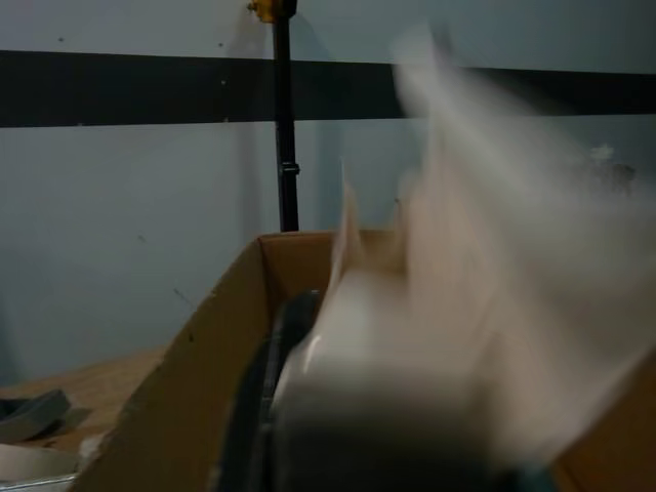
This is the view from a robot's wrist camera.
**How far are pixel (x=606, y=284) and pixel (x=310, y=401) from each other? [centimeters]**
Roughly 12.4 centimeters.

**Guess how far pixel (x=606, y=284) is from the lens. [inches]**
Its depth is about 5.7 inches.

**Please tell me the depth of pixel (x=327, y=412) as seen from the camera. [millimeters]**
It's about 69 millimeters away.

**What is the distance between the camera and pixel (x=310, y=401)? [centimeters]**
Approximately 6.9 centimeters.

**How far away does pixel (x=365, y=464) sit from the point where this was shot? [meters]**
Estimated at 0.062 meters.

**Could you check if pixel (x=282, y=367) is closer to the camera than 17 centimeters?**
Yes.

